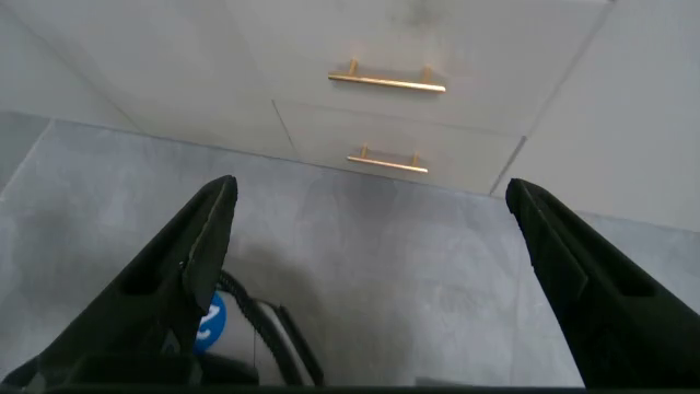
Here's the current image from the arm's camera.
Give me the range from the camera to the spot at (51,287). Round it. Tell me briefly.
That's 88 cm.
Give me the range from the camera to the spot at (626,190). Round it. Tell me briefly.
That's 56 cm.
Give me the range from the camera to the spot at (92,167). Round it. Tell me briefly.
That's 98 cm.
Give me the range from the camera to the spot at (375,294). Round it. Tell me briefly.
That's 78 cm.
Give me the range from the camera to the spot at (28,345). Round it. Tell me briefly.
That's 84 cm.
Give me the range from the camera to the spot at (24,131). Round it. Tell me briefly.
That's 101 cm.
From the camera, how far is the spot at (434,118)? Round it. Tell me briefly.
It's 52 cm away.
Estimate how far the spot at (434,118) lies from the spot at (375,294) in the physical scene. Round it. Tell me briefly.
Somewhere around 42 cm.
